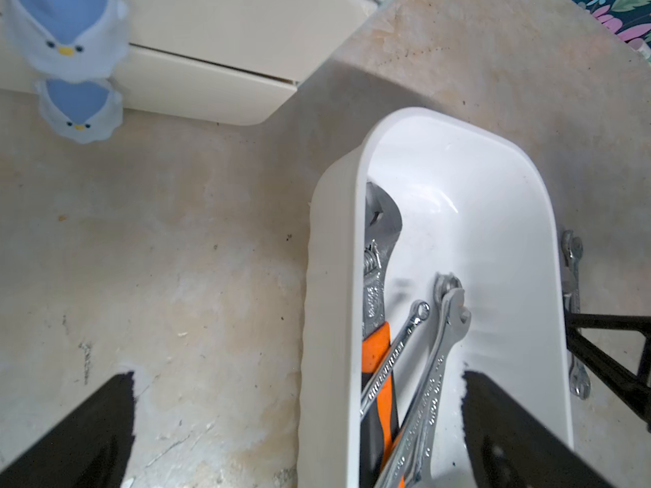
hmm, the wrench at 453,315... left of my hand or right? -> Right.
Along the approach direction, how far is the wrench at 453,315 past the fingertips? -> About 116 millimeters.
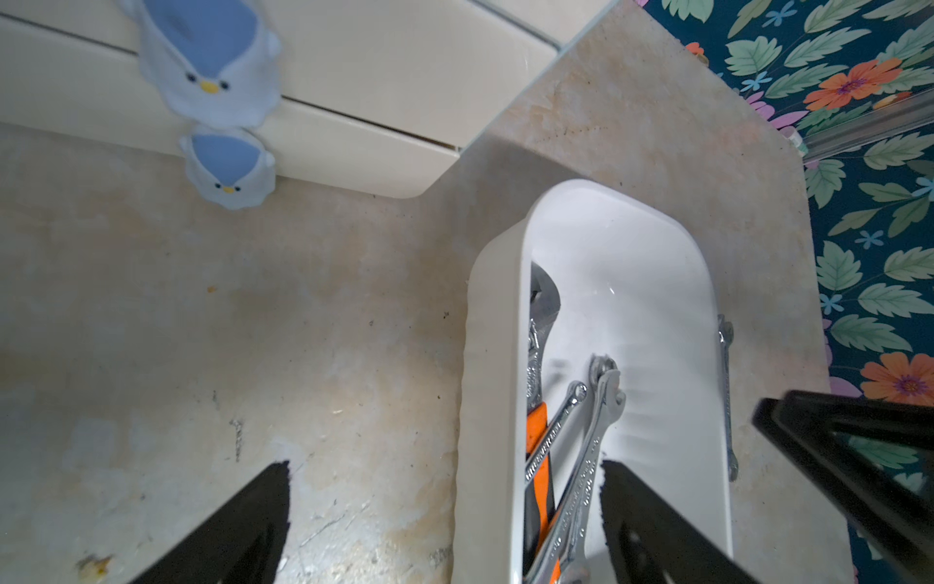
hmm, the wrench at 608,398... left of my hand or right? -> Right.
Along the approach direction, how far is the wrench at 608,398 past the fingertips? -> About 109 millimeters.
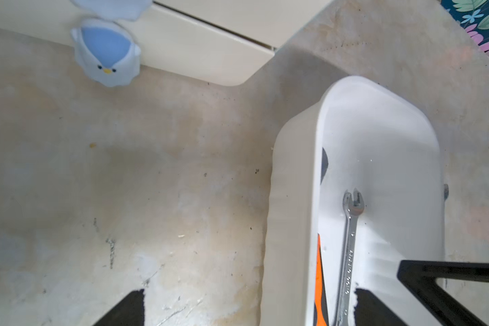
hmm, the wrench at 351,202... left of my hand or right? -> Right.
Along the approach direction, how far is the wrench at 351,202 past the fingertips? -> About 130 millimeters.
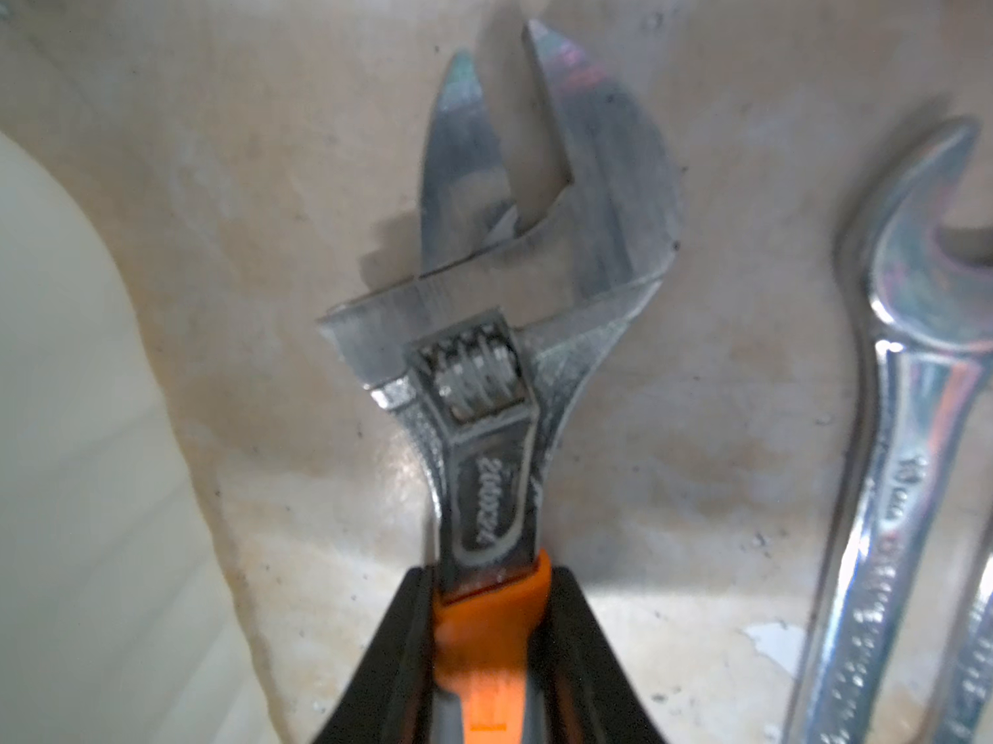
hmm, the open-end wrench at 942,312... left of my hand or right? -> Right.
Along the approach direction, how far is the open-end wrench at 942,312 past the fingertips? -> About 6 millimeters.
